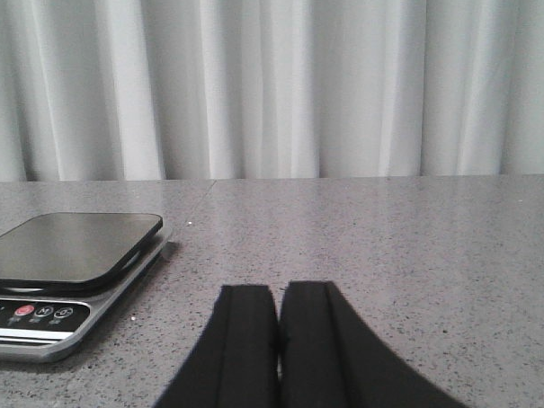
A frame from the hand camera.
How far from the camera would you say the spot at (x=326, y=136) is? [cm] Roughly is fine. Number only.
Answer: 73
Between the spot at (x=495, y=167) and the spot at (x=16, y=364), what's the distance? [cm] Roughly is fine. Number only.
Answer: 69
the depth at the spot at (x=16, y=364)? [cm] Roughly is fine. Number only.
Answer: 30
